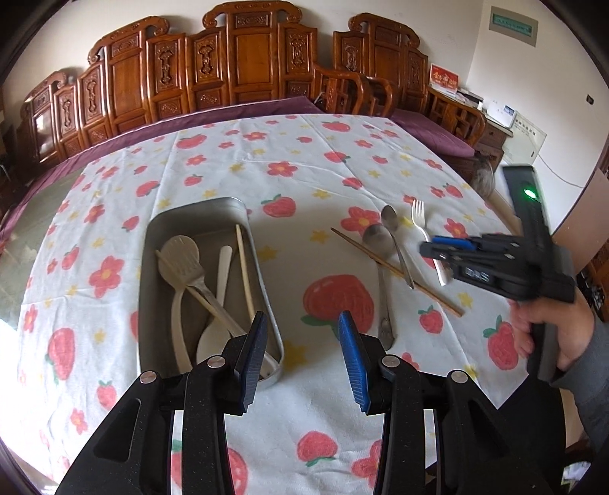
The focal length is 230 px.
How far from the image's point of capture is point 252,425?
0.552ft

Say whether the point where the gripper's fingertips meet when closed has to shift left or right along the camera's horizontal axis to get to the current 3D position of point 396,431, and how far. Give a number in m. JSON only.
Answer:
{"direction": "right", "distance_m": 0.025}

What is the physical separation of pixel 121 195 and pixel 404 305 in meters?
0.518

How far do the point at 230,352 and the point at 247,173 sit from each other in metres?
0.364

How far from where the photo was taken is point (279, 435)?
0.165 m

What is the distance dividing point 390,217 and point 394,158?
24.1 cm

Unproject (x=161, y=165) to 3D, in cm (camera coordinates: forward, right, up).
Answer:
(41.1, -31.1, 20.5)

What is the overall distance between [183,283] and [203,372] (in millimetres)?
187

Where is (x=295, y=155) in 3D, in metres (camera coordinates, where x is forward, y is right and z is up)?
(0.440, -0.016, 0.210)

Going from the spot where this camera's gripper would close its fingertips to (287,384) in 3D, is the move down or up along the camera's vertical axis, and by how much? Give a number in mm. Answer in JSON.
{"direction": "down", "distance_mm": 82}

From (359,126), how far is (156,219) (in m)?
0.583

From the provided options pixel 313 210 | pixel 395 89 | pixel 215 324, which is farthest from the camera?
pixel 395 89

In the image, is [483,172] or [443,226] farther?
[483,172]

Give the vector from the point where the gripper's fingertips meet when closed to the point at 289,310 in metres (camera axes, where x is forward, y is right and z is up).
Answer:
(0.113, -0.015, -0.019)

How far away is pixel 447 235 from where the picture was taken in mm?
335

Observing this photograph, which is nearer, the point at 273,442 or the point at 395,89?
the point at 273,442

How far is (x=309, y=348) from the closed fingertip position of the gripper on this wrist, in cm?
10.4

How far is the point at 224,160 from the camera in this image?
1.371 feet

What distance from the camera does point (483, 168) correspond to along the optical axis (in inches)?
49.98

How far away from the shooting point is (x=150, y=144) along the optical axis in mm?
484

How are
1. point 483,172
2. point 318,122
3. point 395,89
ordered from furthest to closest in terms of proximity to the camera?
point 483,172
point 395,89
point 318,122

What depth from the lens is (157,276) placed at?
0.754 feet

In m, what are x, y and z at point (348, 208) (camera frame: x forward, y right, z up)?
(0.350, 0.068, 0.078)

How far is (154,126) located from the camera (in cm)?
85.3

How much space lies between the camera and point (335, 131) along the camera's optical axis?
539 mm

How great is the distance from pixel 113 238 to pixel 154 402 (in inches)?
13.84

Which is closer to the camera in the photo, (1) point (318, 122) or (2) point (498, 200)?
(1) point (318, 122)
